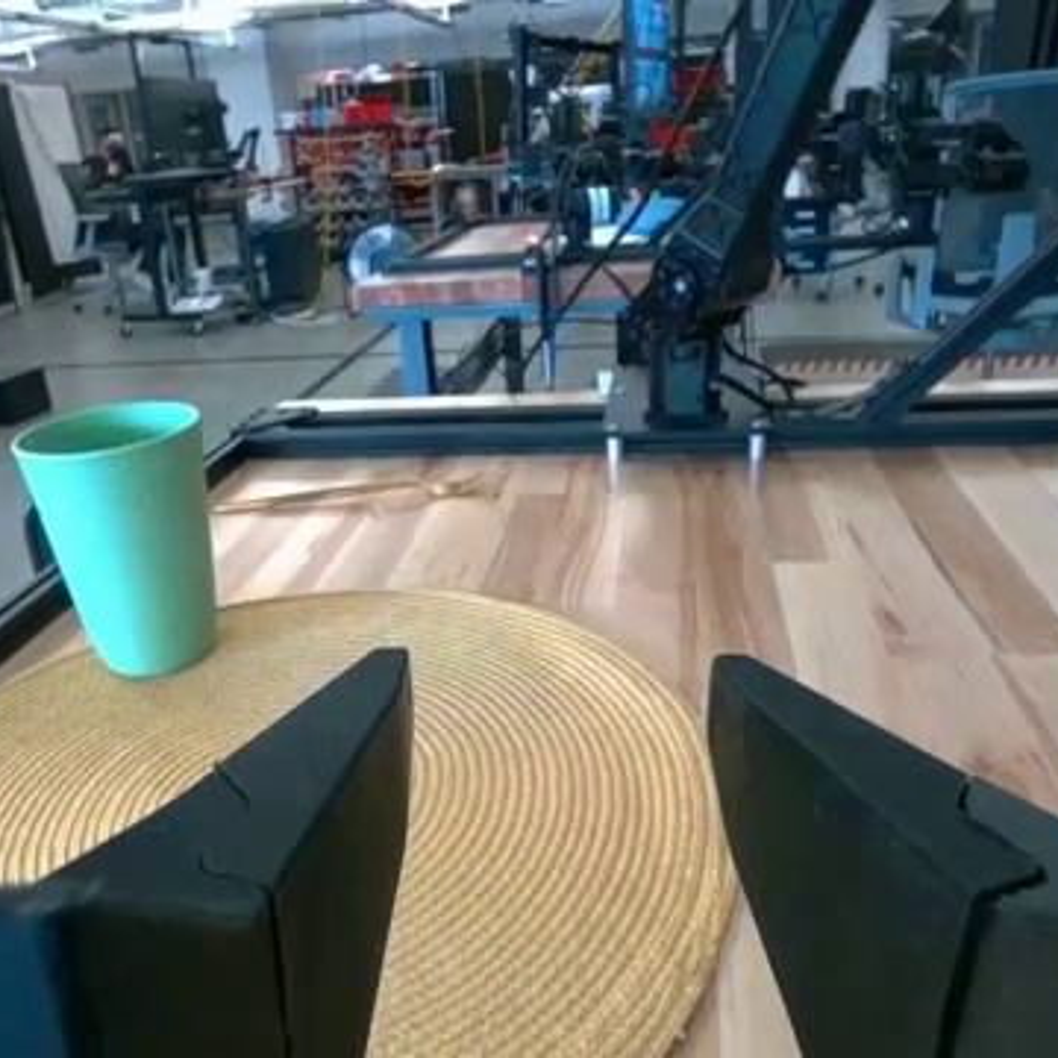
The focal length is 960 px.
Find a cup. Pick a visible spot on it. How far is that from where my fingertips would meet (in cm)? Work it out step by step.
Where the fingertips would meet: pixel (579, 704), depth ≈ 11.0 cm
Cup: pixel (110, 459), depth ≈ 41.6 cm
Forward = object depth - fingertip depth = 41.6 - 11.0 = 30.6 cm
Right of the fingertips ≈ -17.7 cm
Down from the fingertips ≈ -5.3 cm
Straight-line distance = sqrt(forward^2 + right^2 + down^2) = sqrt(30.6^2 + (-17.7)^2 + (-5.3)^2) = 35.7 cm
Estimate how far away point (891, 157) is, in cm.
162.9
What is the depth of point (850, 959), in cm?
7.6
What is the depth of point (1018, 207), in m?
1.78
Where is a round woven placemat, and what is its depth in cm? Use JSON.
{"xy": [565, 883], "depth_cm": 32.4}
